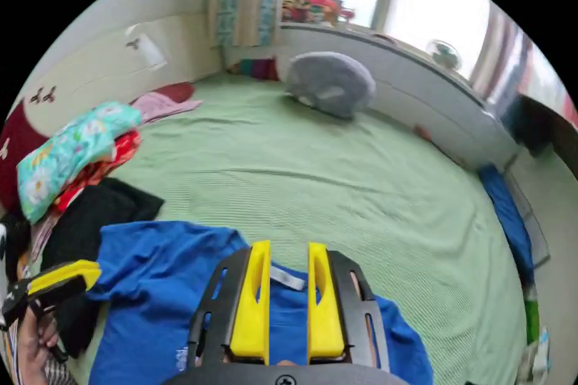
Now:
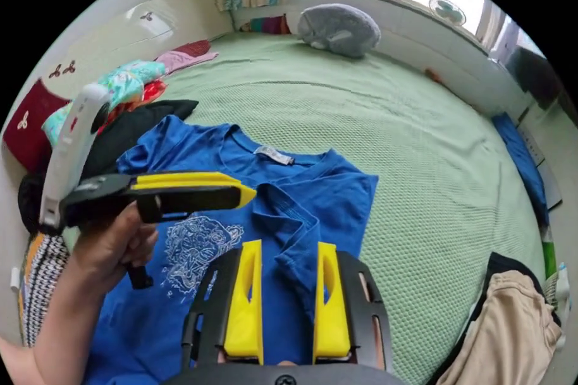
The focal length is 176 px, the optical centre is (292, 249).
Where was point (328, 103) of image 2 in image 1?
[316, 215]
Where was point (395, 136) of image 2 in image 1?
[389, 265]
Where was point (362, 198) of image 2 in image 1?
hidden
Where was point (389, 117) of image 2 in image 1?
[385, 227]
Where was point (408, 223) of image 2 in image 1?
hidden
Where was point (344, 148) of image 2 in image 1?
hidden
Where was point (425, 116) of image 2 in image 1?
[421, 207]
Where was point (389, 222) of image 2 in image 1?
out of view
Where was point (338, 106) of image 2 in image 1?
[327, 219]
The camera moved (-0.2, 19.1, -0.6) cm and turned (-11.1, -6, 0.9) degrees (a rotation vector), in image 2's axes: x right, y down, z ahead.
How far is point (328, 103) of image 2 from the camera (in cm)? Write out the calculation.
In image 1: (316, 215)
Lens distortion: too large to triangulate
Depth ~ 29.9 cm
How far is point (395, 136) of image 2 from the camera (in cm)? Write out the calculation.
In image 1: (389, 265)
Lens distortion: too large to triangulate
Depth ~ 26.8 cm
